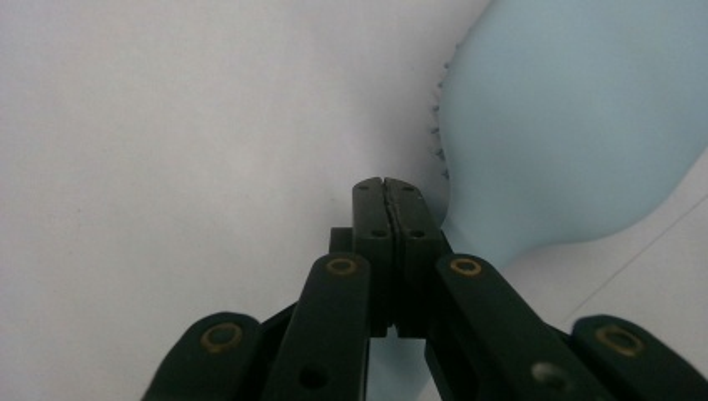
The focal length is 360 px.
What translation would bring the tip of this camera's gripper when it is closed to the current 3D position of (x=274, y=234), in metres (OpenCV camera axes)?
(-0.037, 0.006, 0.017)

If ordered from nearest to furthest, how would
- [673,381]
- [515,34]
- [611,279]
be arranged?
[673,381]
[515,34]
[611,279]

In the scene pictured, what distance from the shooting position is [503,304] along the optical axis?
0.06 metres

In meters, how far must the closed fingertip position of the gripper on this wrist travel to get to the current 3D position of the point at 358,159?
0.03

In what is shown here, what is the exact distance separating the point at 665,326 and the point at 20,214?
23.1 cm

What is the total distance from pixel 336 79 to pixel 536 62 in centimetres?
7.4

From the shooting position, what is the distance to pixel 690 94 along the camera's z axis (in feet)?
0.24

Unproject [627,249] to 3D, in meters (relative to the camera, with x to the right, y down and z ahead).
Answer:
(0.095, 0.017, 0.125)

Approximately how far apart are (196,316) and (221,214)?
0.04 metres

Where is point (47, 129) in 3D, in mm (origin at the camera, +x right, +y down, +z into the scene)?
(-115, -26, 135)

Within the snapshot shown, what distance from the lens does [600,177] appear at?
78 mm

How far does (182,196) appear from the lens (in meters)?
0.13

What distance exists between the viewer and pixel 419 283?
0.250ft

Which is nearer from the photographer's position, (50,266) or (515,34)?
(515,34)

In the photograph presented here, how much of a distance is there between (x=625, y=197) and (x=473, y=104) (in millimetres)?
41

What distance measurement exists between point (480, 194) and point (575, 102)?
0.03 metres

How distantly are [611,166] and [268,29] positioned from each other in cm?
12.0

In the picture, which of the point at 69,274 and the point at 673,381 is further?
the point at 69,274

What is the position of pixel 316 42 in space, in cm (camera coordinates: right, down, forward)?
(-1.4, -5.9, 13.6)

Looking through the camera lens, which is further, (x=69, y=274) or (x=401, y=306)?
(x=69, y=274)

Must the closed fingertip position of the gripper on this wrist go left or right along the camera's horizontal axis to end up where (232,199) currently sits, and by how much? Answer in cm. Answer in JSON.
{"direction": "left", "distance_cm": 5.2}

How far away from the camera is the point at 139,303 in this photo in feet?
0.42

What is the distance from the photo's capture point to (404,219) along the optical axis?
83 mm

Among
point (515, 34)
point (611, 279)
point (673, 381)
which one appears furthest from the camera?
point (611, 279)

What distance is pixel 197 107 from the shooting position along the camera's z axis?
0.440 feet

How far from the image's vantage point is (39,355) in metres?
0.13

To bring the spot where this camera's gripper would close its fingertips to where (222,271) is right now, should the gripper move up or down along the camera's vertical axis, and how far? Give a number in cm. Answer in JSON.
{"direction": "down", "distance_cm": 1.9}
